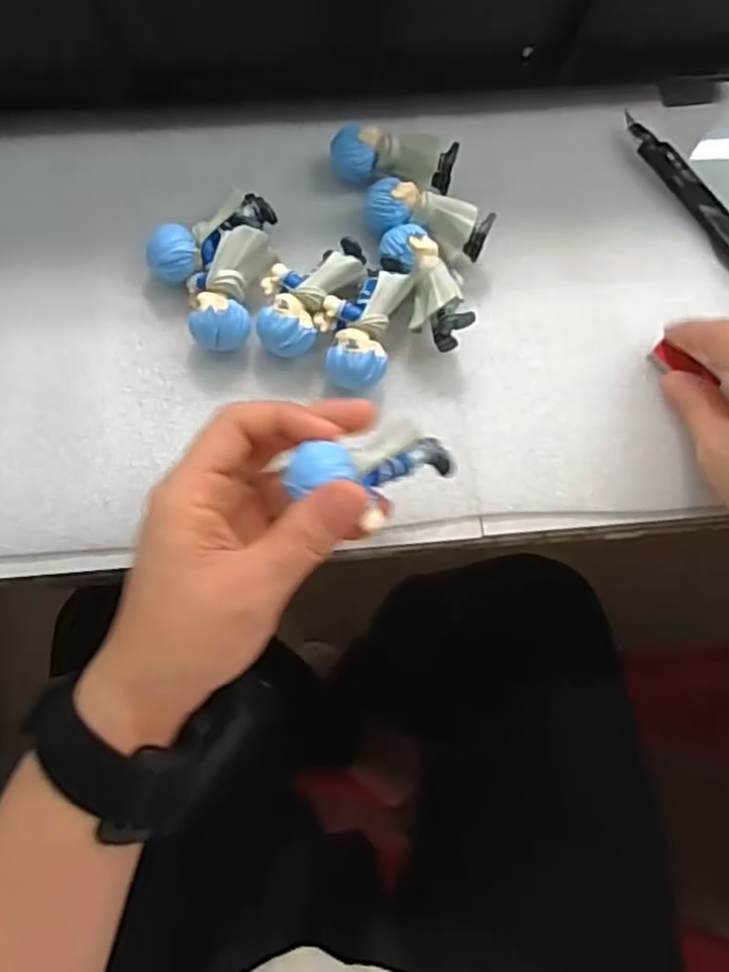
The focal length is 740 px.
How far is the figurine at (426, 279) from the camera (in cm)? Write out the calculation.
Opposite edges: (397, 226), (455, 349)
True size ≈ 6.4 cm
Size in pixels = sqrt((455 - 397)^2 + (349 - 226)^2) = 136 px
Distance = focal length * true size / size in pixels = 740 * 6.4 / 136 = 34.8 cm
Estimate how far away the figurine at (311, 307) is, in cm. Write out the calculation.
Opposite edges: (347, 238), (286, 360)
True size ≈ 6.4 cm
Size in pixels = sqrt((347 - 286)^2 + (360 - 238)^2) = 136 px
Distance = focal length * true size / size in pixels = 740 * 6.4 / 136 = 34.8 cm
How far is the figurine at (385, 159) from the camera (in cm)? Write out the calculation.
Opposite edges: (329, 150), (452, 172)
True size ≈ 6.4 cm
Size in pixels = sqrt((452 - 329)^2 + (172 - 150)^2) = 125 px
Distance = focal length * true size / size in pixels = 740 * 6.4 / 125 = 37.9 cm
